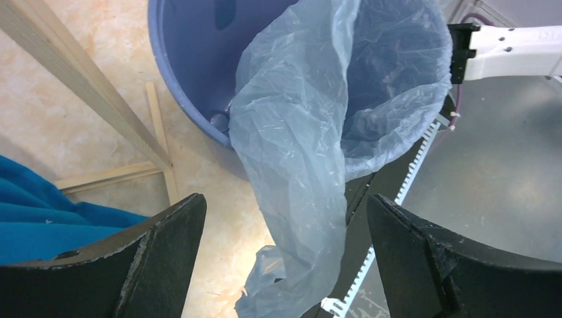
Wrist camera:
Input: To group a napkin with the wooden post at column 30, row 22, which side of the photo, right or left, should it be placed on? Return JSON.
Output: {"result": "left"}
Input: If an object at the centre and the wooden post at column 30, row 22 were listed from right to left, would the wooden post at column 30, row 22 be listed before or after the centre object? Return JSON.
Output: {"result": "after"}
